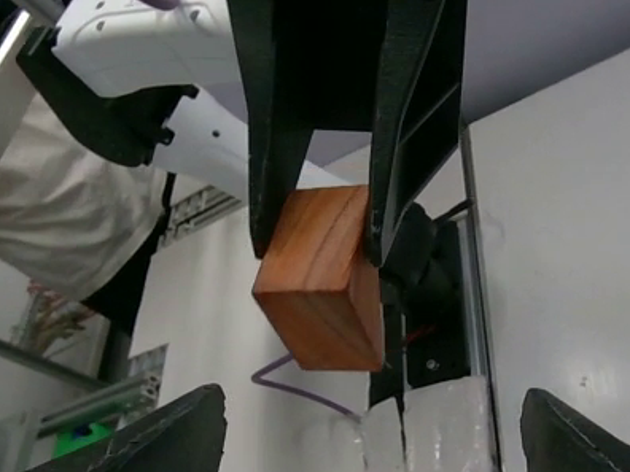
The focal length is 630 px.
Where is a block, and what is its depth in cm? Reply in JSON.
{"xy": [315, 291], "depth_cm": 17.1}
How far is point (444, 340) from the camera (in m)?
0.651
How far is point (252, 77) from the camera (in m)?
0.183
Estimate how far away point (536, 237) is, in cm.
66.3
